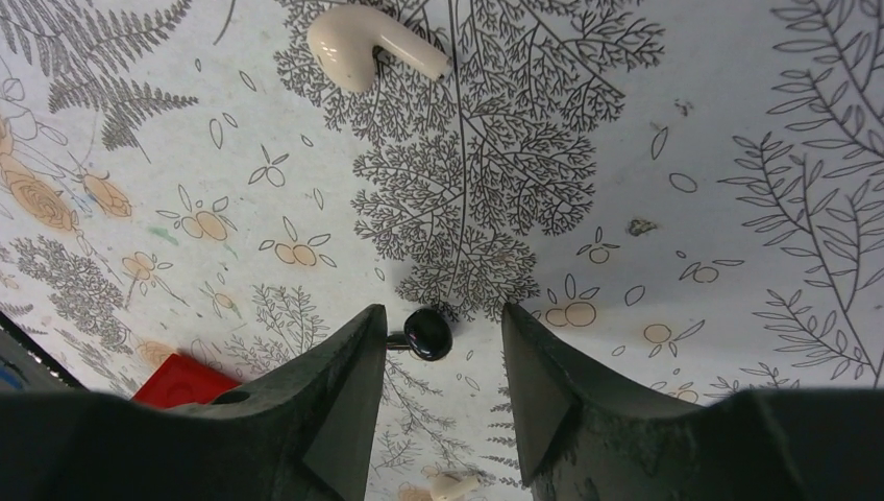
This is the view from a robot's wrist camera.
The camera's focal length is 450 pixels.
Prompt: In this wrist-cam shot, is the cream earbud at pixel x=351, y=28 on the left or the right side of the fingers?
Response: left

Prompt: What's the remaining forward stroke to the cream earbud at pixel x=351, y=28?
Response: 1.8 cm

Prompt: Where along the depth axis is the black earbud at pixel x=424, y=338, counting from the camera?
Response: 15.7 cm

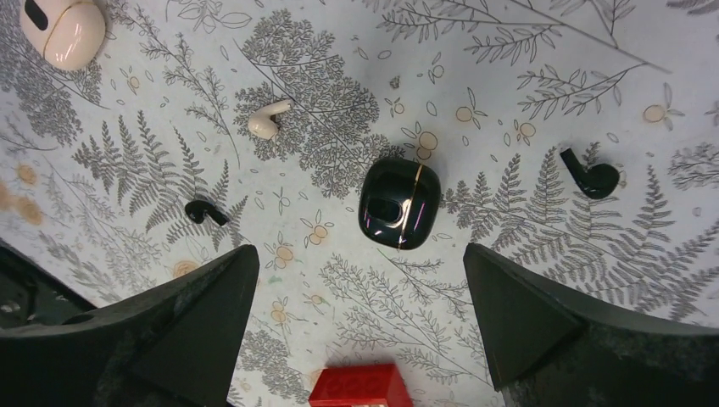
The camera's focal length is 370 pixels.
Prompt: In this wrist-cam shot, is the black earbud at pixel x=598, y=178 on the left or the right side of the fingers?
Response: right

Prompt: What's the remaining forward stroke to the glossy black charging case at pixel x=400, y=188?
Response: 5.4 cm

Prompt: Where along the depth axis is the cream earbud at pixel x=263, y=127, counting from the camera?
Response: 22.2 cm

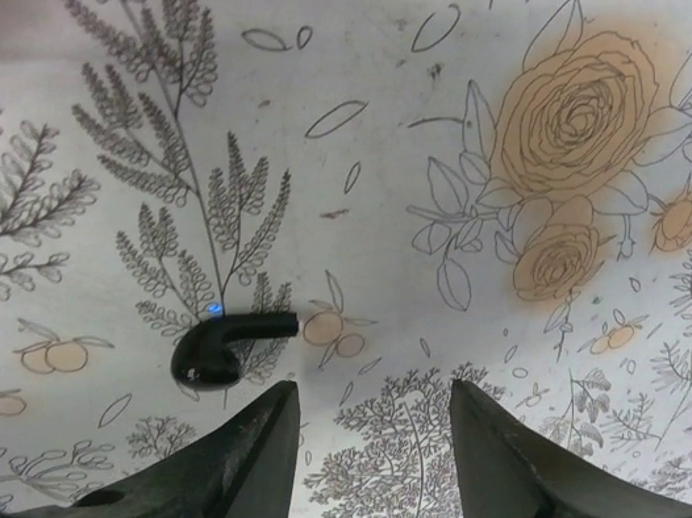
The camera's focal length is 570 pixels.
Prompt: In this wrist-cam shot, is the tiny black earbud on the left or the right side of the fingers?
Response: left

Prompt: Where along the depth axis is the tiny black earbud, counting from the camera?
Response: 14.1 cm

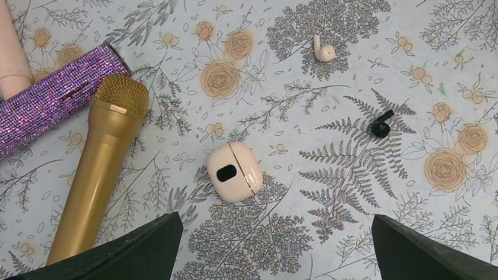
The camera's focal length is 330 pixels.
Prompt: In this wrist-cam shot, is the cream case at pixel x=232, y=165 on the left or the right side of the fingers?
Response: left

Prompt: Where along the depth axis is the cream case, counting from the camera?
Response: 29.5 cm

